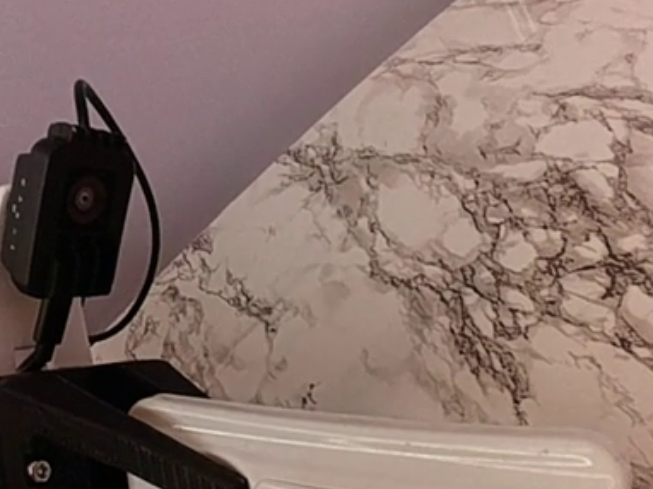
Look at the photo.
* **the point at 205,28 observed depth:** 55.2 centimetres
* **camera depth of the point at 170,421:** 14.6 centimetres
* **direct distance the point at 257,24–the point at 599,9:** 33.2 centimetres
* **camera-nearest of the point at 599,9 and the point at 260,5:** the point at 599,9
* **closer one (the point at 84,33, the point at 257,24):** the point at 84,33
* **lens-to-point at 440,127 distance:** 45.3 centimetres
